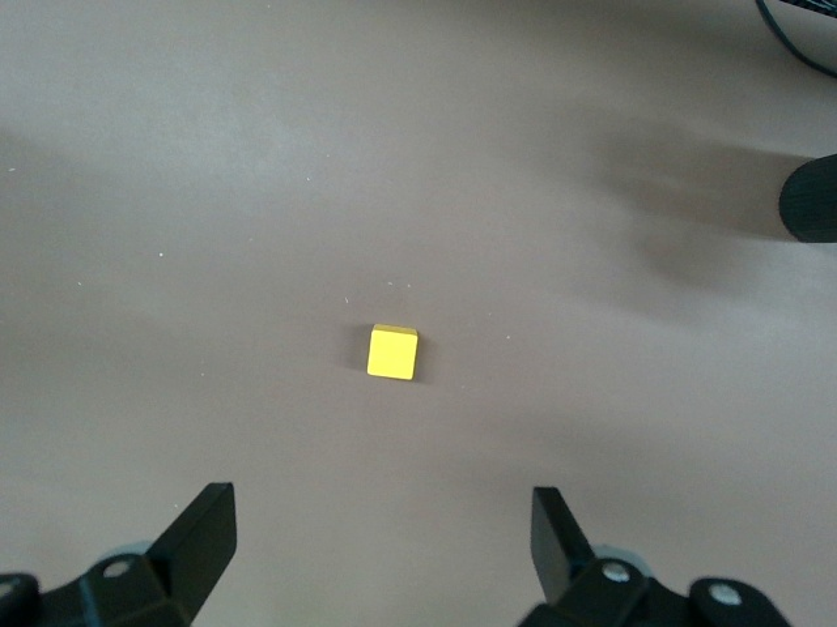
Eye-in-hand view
The forward offset of the block at pixel (394, 345) from the gripper's fingertips along the gripper's axis is 38.3 centimetres.
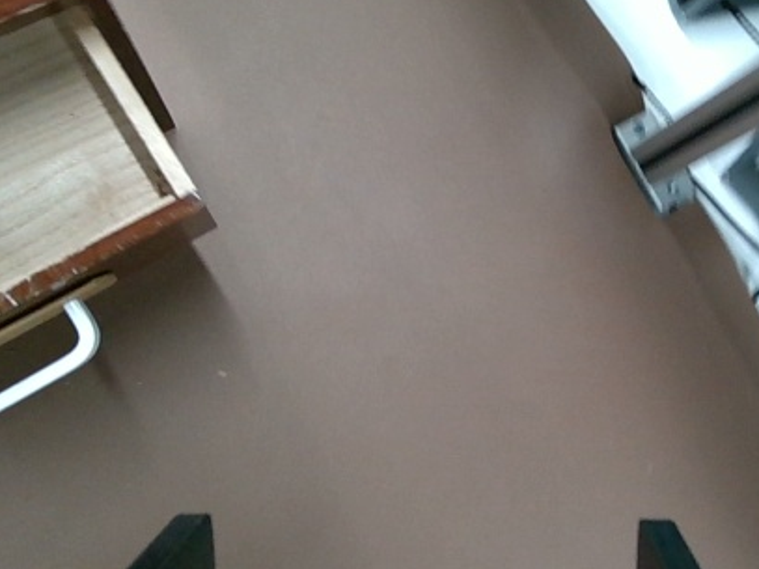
The forward offset of the drawer at pixel (30, 168) from the gripper's fingertips along the gripper's axis is 24.6 centimetres.
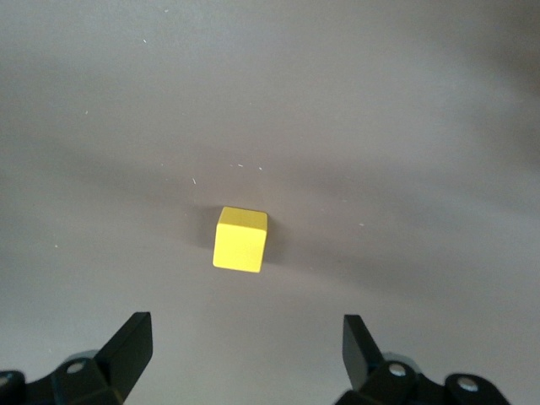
The forward offset of the block at pixel (242, 228) from the gripper's fingertips along the gripper's axis is 16.3 centimetres.
